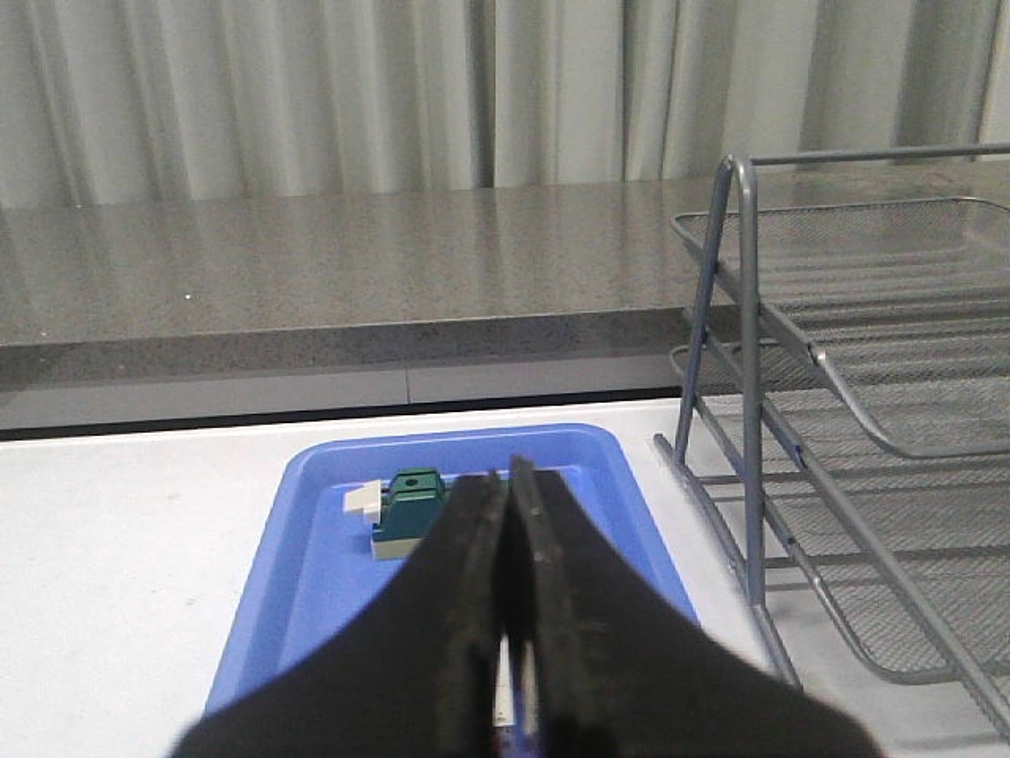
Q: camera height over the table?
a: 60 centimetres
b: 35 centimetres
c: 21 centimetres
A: b
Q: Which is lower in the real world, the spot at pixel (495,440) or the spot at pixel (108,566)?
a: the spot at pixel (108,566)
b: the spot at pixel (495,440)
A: a
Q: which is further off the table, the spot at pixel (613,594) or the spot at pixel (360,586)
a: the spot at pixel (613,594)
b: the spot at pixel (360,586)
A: a
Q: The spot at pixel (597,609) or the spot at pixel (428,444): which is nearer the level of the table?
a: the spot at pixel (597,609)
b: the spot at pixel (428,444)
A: b
